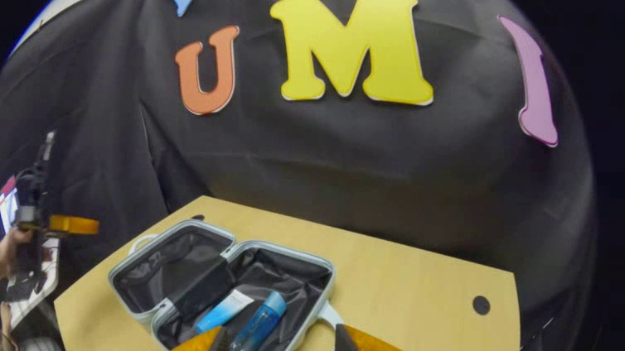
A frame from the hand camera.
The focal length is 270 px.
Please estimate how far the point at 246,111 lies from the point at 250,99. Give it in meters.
about 0.035 meters
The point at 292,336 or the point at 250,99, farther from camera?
the point at 250,99
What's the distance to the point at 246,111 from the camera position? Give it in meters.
about 0.639 meters
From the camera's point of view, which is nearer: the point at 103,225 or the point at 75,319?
the point at 75,319
